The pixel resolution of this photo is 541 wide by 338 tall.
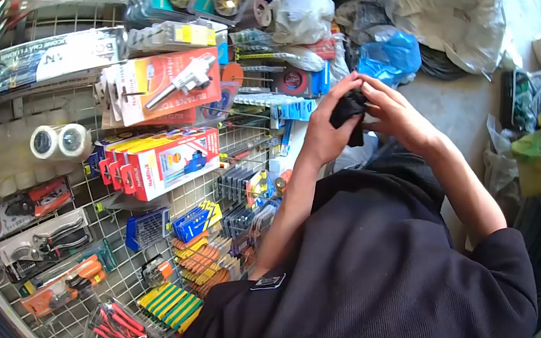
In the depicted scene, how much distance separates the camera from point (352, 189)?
16.21 inches

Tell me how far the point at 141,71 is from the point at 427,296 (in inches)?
21.08

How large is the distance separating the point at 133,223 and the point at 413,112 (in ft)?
2.073

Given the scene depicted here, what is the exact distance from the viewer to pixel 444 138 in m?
0.268

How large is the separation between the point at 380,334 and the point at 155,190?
38.4 centimetres

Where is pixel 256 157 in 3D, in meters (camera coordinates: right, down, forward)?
(-0.065, -0.054, 1.136)

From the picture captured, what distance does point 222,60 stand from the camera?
26.19 inches

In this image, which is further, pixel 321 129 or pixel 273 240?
pixel 273 240

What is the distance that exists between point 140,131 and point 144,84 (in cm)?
14.0

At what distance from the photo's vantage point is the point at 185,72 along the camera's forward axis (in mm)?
414

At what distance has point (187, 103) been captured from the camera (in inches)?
17.99

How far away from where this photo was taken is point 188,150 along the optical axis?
0.424 meters

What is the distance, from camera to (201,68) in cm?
42.5

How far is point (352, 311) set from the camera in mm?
177

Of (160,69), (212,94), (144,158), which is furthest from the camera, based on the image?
(212,94)

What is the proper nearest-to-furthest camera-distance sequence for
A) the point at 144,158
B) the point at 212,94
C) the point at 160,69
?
the point at 144,158
the point at 160,69
the point at 212,94

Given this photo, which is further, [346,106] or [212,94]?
[212,94]

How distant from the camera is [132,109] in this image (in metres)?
0.388

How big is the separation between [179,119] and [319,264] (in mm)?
462

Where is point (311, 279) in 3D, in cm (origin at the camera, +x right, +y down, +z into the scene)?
(4.3, 11.9, 23.2)

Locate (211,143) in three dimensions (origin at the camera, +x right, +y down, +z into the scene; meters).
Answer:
(-0.121, -0.052, 0.475)

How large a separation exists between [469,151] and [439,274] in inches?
54.24
